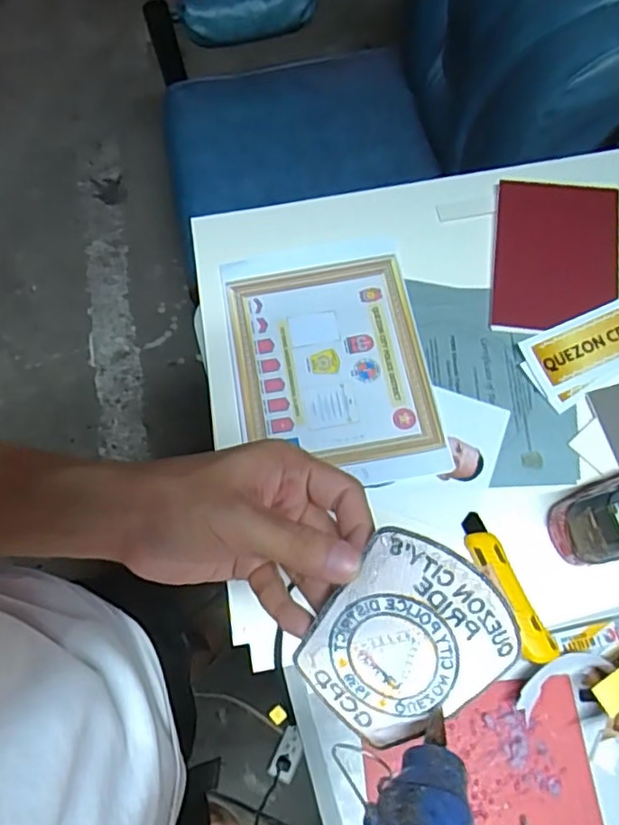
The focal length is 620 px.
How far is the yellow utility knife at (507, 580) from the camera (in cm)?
58.5
